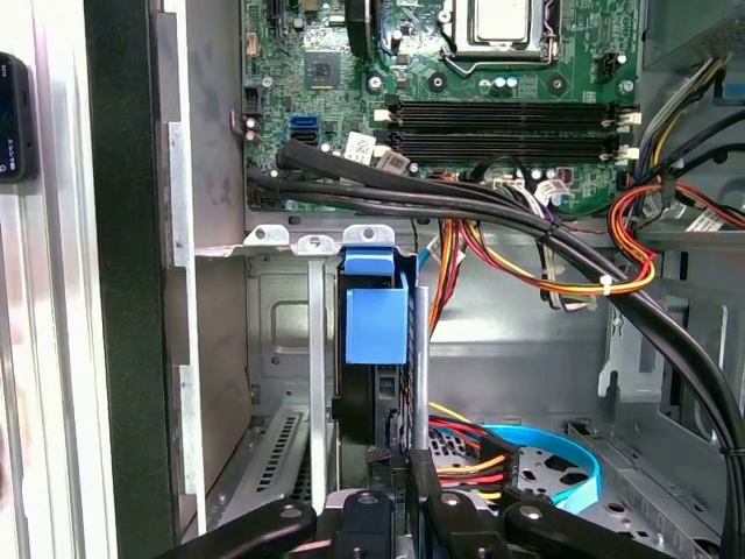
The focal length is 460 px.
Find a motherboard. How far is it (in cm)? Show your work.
Location: (446, 86)
Edges: (243, 106), (633, 106)
Apparent size = 633 - 243 = 390 px
Physical size ≈ 23.7 cm
Distance = focal length × physical size / apparent size = 460 × 23.7 / 390 = 28.0 cm
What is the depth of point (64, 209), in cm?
30.8
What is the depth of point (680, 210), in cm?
27.5
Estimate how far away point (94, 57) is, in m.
0.13
